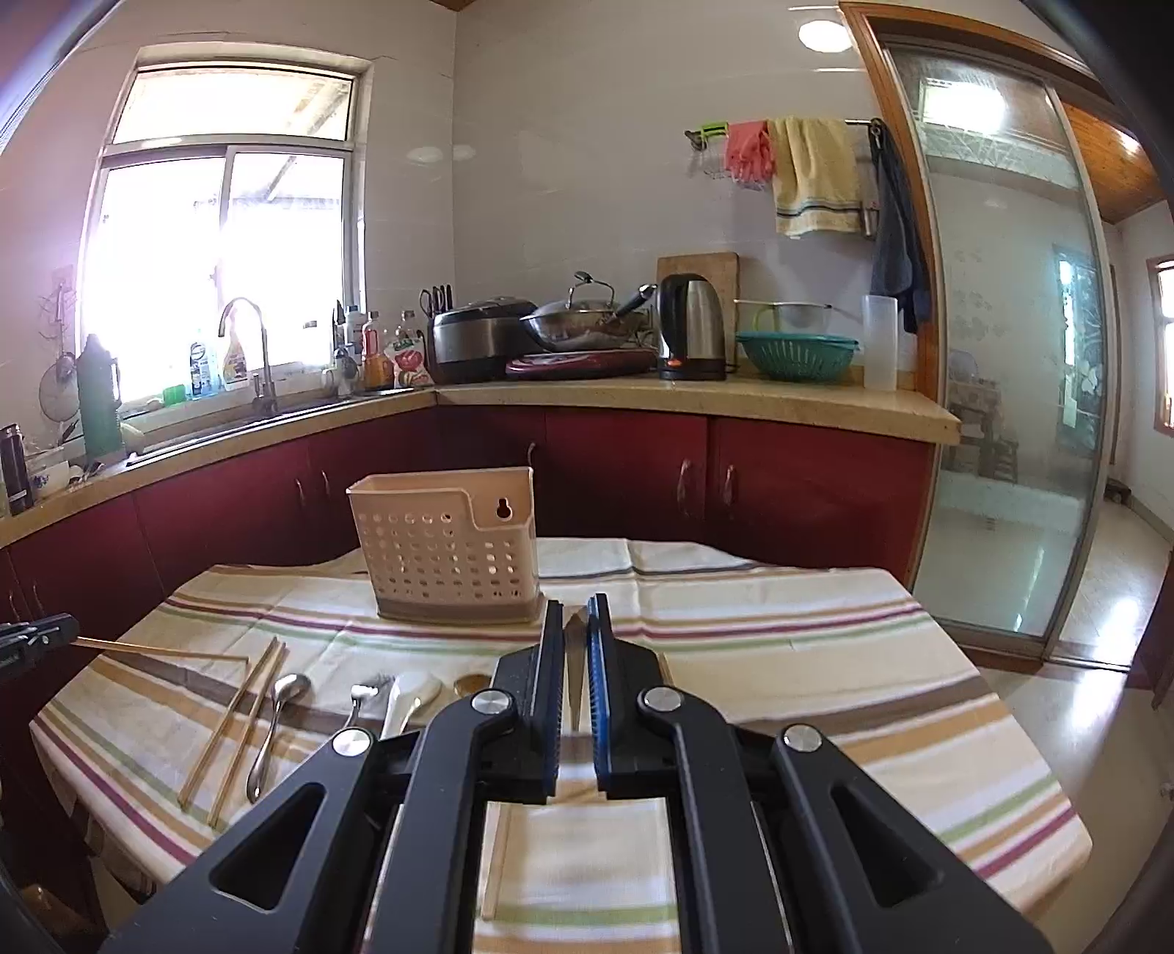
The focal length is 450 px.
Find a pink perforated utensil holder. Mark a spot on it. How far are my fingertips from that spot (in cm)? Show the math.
Where the fingertips would meet: at (576, 627), depth ~ 12.9 cm
Pink perforated utensil holder: at (448, 547), depth ~ 41.1 cm
Ahead = object depth - fingertip depth = 41.1 - 12.9 = 28.2 cm
Right of the fingertips ~ -11.8 cm
Down from the fingertips ~ 0.6 cm
Distance = sqrt(ahead**2 + right**2 + down**2) = sqrt(28.2**2 + (-11.8)**2 + 0.6**2) = 30.6 cm
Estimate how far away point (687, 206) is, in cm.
108.4
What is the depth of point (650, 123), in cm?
102.6
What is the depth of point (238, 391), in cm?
109.6
